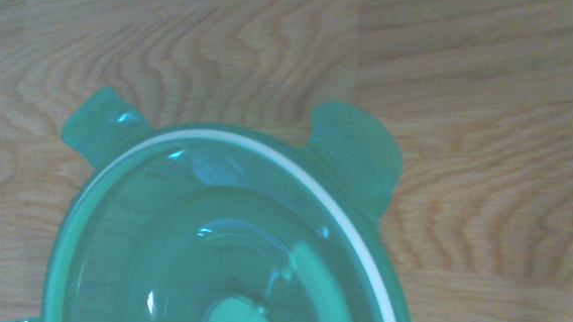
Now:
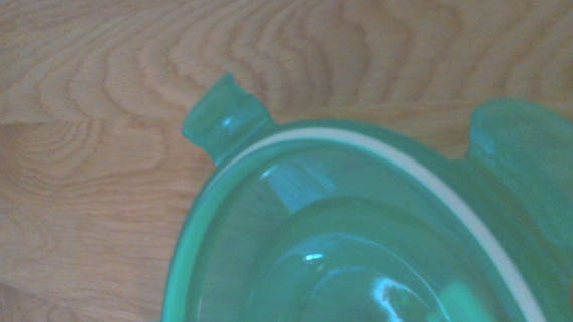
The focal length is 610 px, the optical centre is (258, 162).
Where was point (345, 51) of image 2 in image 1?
[148, 89]
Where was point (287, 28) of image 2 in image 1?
[107, 70]
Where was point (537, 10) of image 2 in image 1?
[260, 66]
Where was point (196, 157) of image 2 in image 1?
[39, 171]
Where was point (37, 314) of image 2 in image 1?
out of view
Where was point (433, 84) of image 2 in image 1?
[203, 113]
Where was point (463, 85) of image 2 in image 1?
[220, 114]
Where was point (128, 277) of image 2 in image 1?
out of view
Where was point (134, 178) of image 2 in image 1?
out of view
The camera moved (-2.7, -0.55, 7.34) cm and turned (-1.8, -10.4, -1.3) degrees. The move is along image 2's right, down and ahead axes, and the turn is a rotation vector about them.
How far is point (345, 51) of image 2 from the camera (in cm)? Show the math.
Same point in image 1: (148, 89)
Lens distortion: small
With the camera's turn undone = (148, 89) rotated by (1.8, 10.4, 1.3) degrees = (262, 70)
Shift in x = 262 − 345 = -83 px
Pixels from centre = 262 − 258 = 4 px
Depth = (focal length × move right − pixels from centre × move ahead) / shift = (610 × (-2.7) − 4 × 7.34) / (-83) = (-1647 − 29.36) / (-83) = -1676.36 / (-83) = 20.2 cm
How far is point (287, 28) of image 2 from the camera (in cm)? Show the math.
Same point in image 1: (107, 70)
Lens distortion: small
With the camera's turn undone = (107, 70) rotated by (1.8, 10.4, 1.3) degrees = (222, 51)
Shift in x = 222 − 287 = -65 px
Pixels from centre = 222 − 258 = -36 px
Depth = (focal length × move right − pixels from centre × move ahead) / shift = (610 × (-2.7) − (-36) × 7.34) / (-65) = (-1647 − (-264.24)) / (-65) = -1382.76 / (-65) = 21.3 cm
